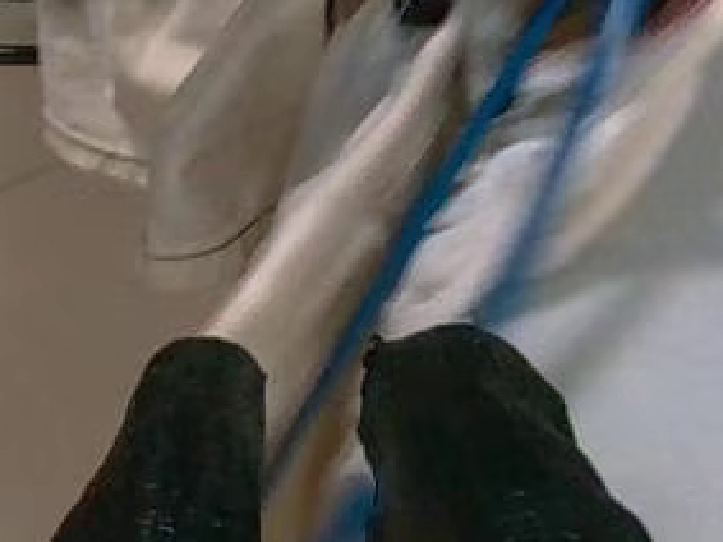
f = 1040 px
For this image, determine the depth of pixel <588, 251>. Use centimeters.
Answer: approximately 25.1 cm
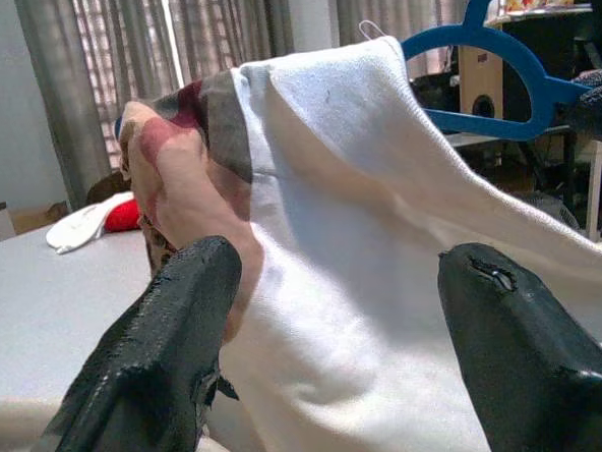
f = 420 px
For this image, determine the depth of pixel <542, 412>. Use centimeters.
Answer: approximately 6.2 cm
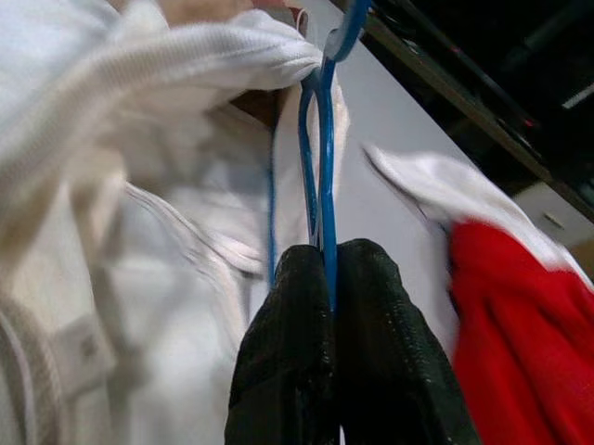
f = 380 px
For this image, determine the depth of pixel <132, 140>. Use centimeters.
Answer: approximately 17.7 cm
